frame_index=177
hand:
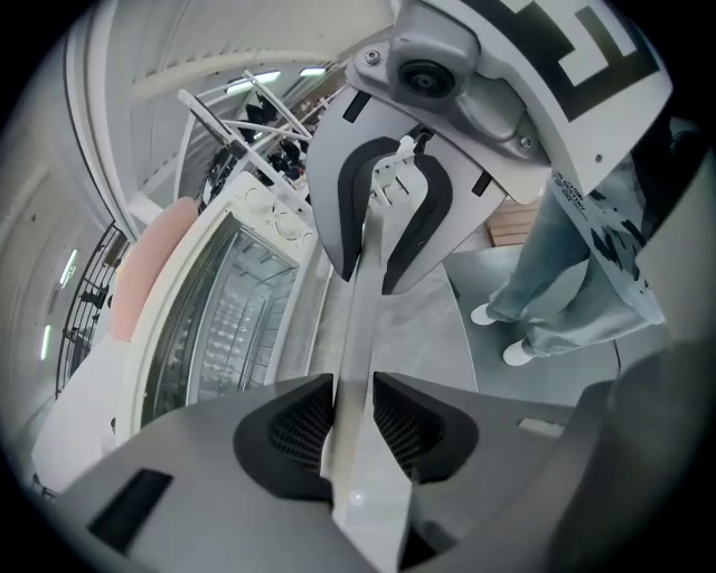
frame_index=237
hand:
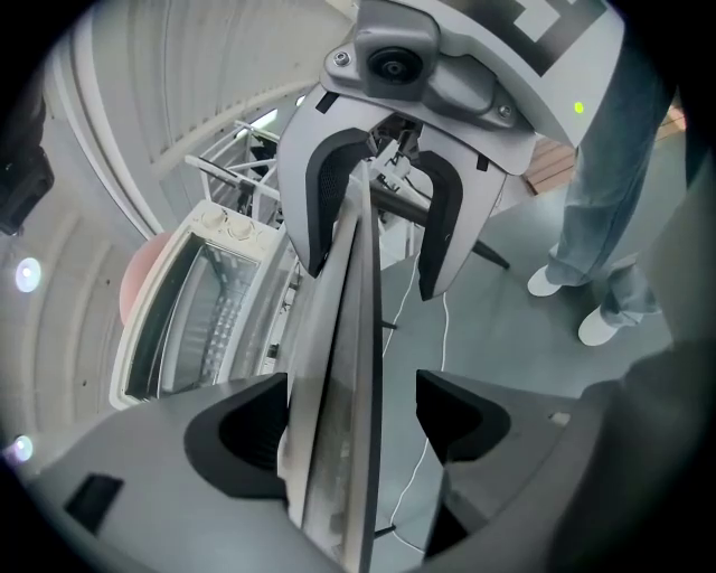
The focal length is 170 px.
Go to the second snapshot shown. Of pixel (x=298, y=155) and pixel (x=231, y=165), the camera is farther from pixel (x=231, y=165).
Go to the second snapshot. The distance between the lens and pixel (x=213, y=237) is 259 mm.
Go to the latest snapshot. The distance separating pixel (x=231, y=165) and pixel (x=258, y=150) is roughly 307 mm.
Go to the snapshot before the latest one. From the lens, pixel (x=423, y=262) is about 101 mm away.
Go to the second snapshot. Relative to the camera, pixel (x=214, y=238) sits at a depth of 261 mm.
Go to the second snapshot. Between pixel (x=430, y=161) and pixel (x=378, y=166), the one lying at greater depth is pixel (x=378, y=166).
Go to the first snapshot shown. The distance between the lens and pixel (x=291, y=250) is 288 mm.
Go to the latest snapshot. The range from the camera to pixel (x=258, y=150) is 1204 mm.
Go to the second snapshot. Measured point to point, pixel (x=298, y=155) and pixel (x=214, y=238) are 293 mm apart.
